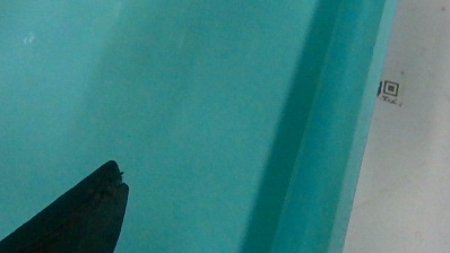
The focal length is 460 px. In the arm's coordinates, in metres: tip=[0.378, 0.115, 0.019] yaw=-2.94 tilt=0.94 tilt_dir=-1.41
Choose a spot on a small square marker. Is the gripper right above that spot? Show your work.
Small square marker: pixel (390, 93)
Spot straight below the gripper: (274, 229)
Offset right in the picture: about 0.063 m
Offset up in the picture: about 0.075 m
Picture right, in the arm's axes = (cos(yaw), sin(yaw)) = (cos(-2.94), sin(-2.94)) = (-0.980, -0.200)
Picture up, in the arm's axes = (-sin(yaw), cos(yaw)) = (0.200, -0.980)
Move = offset right * picture right + offset up * picture up = 0.063 * (-0.980, -0.200) + 0.075 * (0.200, -0.980) = (-0.047, -0.086) m
Target = tip + move = (0.378, 0.115) + (-0.047, -0.086) = (0.331, 0.029) m
Length of the move = sqrt((-0.047)^2 + (-0.086)^2) = 0.098 m
Lined up (within 0.02 m)? 0.098 >= 0.02, so no
